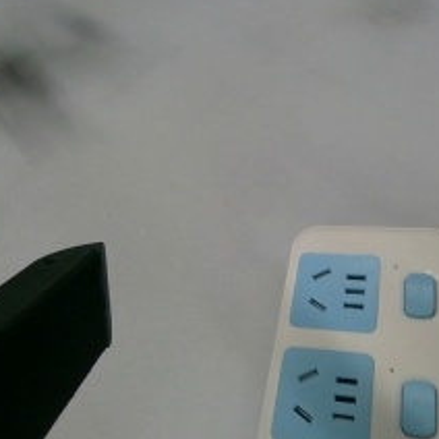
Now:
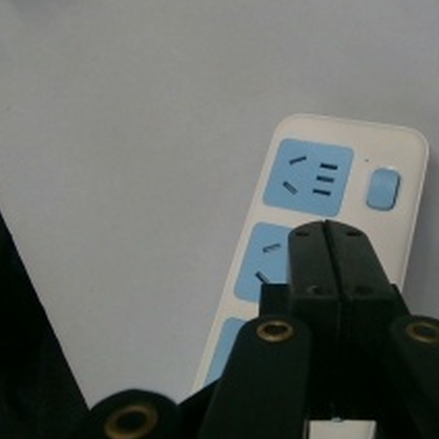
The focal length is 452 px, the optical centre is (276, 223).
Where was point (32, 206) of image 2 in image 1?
hidden
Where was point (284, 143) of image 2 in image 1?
[304, 258]
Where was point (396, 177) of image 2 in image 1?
[431, 281]
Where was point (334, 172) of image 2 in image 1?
[363, 283]
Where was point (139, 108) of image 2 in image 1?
[142, 236]
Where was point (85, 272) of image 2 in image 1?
[88, 425]
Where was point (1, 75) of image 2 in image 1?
out of view
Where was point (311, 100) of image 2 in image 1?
[321, 212]
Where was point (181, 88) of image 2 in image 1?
[184, 212]
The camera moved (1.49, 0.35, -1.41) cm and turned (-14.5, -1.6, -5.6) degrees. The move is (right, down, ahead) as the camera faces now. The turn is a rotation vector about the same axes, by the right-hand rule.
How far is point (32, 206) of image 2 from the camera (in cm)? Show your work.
In image 1: hidden, so can't triangulate
Depth ~ 25.9 cm
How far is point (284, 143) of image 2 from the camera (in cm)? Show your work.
In image 1: (304, 258)
Lens distortion: small
Corrected for the turn = (304, 258) rotated by (14.5, 1.6, 5.6) degrees = (319, 146)
Shift in x = 319 - 284 = 35 px
Pixels from centre = 319 - 276 = 43 px
Depth = (focal length * move right - pixels from centre * move ahead) / shift = (452 * 1.49 - 43 * (-1.41)) / 35 = (673.48 - (-60.63)) / 35 = 734.11 / 35 = 21.0 cm
